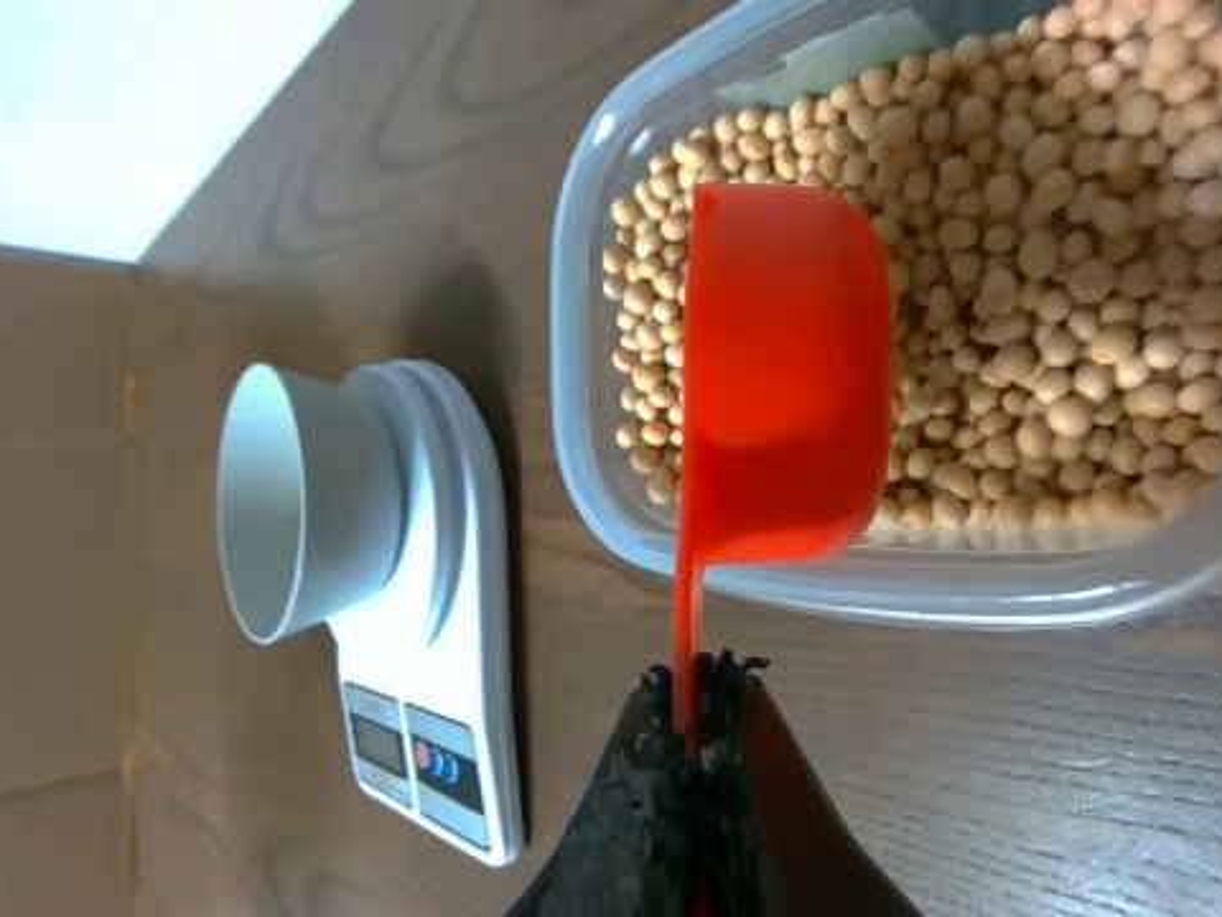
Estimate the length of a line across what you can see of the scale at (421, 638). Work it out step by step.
Real size ≈ 22.0 cm
Opposite edges: (406, 362), (432, 832)
Size in the image = √((432 − 406)² + (832 − 362)²) = 471 px
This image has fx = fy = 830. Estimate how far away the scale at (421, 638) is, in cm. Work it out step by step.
Distance from the camera = focal length × real size ÷ size in the image = 830 × 22.0 ÷ 471 = 38.8 cm
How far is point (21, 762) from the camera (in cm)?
91.2
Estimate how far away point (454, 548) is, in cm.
34.6
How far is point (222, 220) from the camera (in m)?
0.712
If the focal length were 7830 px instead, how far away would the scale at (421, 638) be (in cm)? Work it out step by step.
Distance from the camera = focal length × real size ÷ size in the image = 7830 × 22.0 ÷ 471 = 365.7 cm
